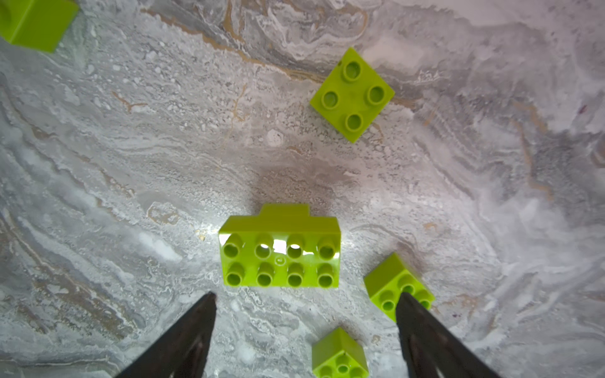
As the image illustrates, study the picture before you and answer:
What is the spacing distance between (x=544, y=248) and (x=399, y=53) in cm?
16.6

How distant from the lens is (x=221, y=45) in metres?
0.121

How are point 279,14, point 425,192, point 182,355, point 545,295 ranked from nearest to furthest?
1. point 182,355
2. point 279,14
3. point 425,192
4. point 545,295

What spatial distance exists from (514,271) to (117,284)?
0.303 m

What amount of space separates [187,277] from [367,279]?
0.137 meters

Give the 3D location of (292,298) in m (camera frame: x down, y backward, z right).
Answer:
(0.083, -0.168, -0.008)

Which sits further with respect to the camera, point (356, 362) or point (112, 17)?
point (356, 362)

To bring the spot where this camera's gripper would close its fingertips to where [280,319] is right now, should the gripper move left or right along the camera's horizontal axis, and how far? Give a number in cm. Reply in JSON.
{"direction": "left", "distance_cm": 1.9}

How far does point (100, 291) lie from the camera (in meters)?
0.168

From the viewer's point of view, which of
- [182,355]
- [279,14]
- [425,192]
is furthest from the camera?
[425,192]

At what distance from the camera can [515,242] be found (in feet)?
0.497

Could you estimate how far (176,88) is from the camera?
0.127 m

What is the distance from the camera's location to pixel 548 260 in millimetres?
155

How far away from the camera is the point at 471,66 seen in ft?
0.400

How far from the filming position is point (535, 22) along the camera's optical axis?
4.55 inches

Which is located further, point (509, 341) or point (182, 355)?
point (509, 341)

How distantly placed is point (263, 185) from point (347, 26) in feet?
0.328

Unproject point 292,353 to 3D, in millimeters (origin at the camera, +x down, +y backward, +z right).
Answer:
(136, -184, -9)

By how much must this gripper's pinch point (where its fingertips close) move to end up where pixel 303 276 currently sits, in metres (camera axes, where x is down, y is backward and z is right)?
(-0.004, -0.020, 0.000)

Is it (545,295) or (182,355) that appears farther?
(545,295)

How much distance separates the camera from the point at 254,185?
0.469ft

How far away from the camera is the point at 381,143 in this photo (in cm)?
13.4

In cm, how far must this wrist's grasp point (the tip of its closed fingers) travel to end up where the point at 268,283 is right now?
2.6

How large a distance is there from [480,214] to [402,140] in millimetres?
75

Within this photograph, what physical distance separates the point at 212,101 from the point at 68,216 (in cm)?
13.3

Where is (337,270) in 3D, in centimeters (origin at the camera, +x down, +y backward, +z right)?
(4.3, -11.5, 1.9)

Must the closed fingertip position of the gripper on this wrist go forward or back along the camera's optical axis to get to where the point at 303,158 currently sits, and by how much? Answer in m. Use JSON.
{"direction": "forward", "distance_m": 0.042}
